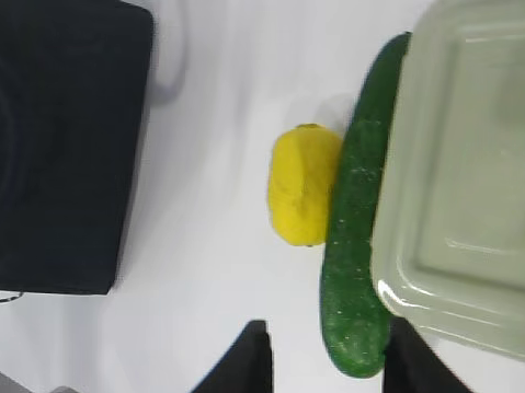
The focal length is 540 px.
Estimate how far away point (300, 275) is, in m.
0.340
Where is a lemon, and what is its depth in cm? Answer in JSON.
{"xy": [301, 184], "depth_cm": 28.5}
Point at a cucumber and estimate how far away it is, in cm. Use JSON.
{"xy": [356, 235], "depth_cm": 27.0}
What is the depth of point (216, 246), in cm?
39.0
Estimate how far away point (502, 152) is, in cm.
20.1
